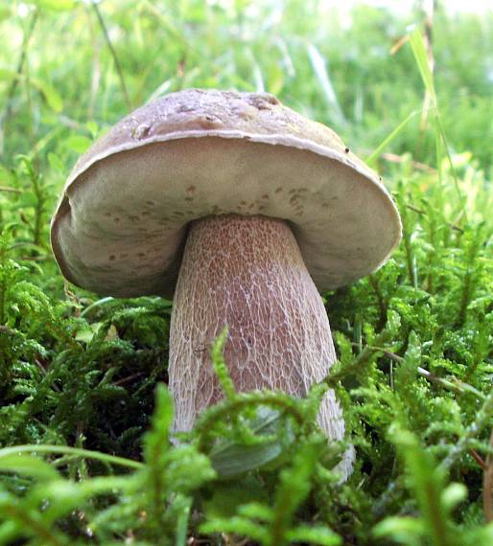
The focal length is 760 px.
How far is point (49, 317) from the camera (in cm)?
27.4
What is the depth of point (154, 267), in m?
0.301
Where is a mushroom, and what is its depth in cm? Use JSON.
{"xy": [227, 236], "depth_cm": 26.7}
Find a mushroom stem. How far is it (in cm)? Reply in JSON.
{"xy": [253, 316], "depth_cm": 25.3}
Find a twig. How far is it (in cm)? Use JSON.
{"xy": [429, 375], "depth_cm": 23.6}
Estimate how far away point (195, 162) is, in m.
0.227
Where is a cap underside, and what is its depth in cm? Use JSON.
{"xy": [204, 182], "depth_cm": 23.6}
